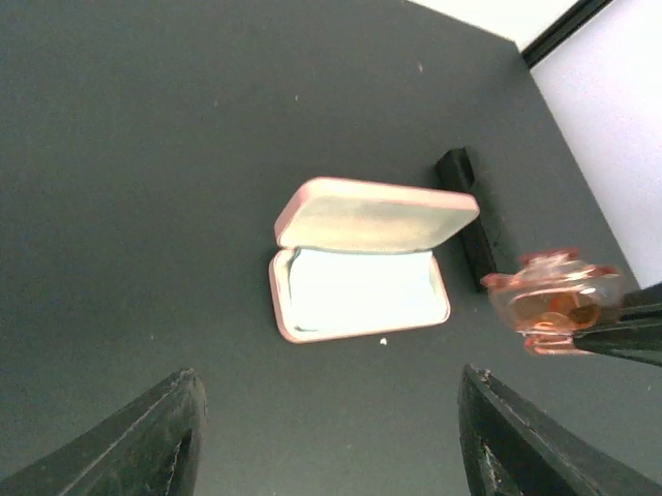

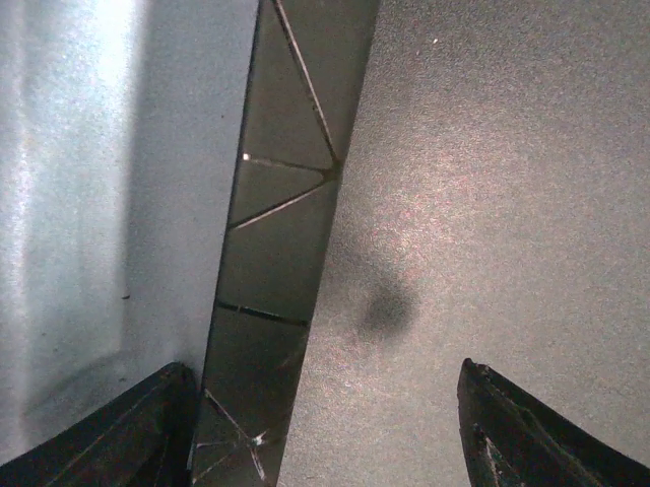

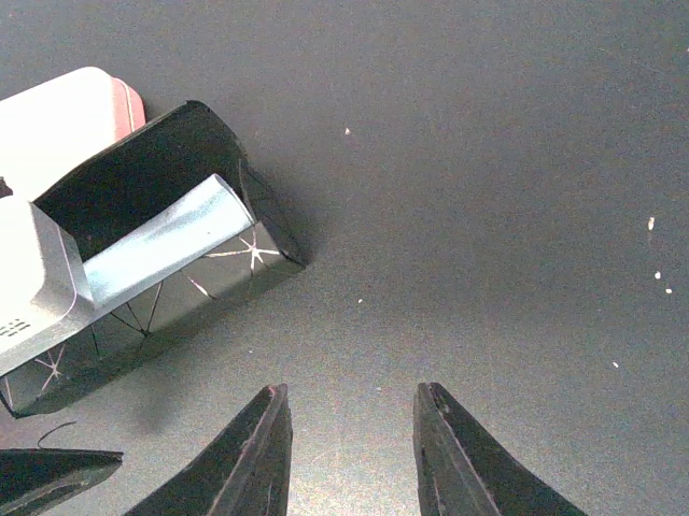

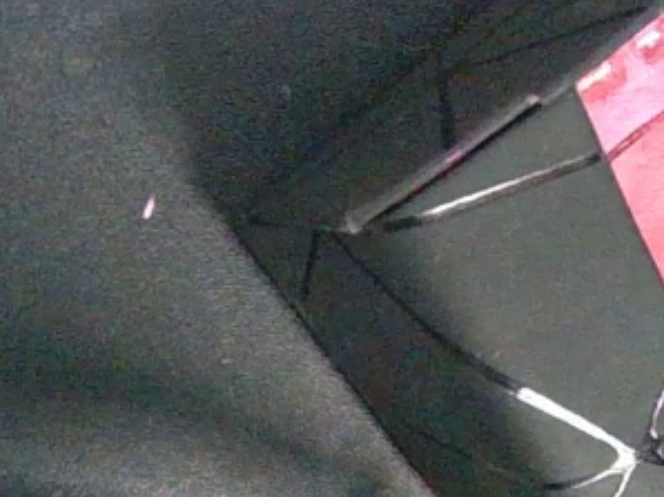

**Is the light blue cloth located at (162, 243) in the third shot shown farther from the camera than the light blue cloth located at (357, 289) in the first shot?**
No

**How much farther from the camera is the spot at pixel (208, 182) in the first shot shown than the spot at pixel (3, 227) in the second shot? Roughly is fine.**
23 cm

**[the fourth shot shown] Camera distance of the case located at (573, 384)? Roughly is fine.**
7 cm

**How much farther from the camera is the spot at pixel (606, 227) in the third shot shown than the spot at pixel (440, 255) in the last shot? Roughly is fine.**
11 cm

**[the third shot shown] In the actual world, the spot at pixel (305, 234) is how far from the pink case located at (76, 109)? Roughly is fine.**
14 cm

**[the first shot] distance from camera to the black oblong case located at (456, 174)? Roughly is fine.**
44 cm

